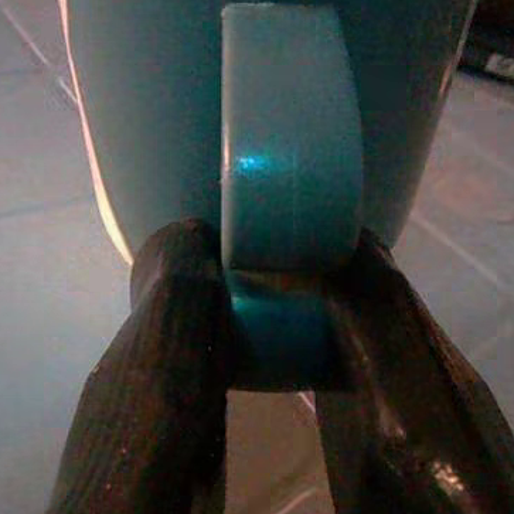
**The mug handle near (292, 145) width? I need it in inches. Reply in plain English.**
Close to 0.6 inches.

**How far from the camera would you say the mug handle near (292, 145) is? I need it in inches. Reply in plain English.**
2.4 inches, roughly.

